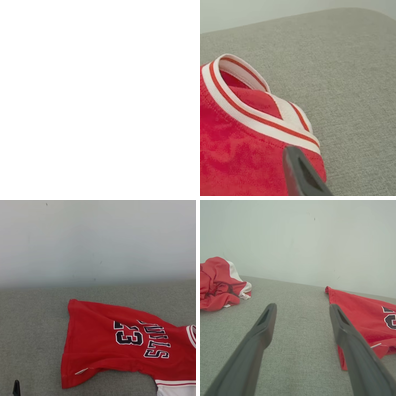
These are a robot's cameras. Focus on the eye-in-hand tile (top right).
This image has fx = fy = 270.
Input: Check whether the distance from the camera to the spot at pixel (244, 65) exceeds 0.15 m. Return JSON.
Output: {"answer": true}
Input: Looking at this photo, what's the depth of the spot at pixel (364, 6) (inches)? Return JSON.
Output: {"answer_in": 28}
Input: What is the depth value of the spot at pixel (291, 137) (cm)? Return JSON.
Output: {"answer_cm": 20}
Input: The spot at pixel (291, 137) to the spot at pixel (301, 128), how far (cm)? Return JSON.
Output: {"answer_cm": 1}
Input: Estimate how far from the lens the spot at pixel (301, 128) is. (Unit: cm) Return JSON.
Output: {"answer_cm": 21}
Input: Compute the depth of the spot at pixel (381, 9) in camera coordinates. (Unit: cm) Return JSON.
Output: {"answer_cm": 74}
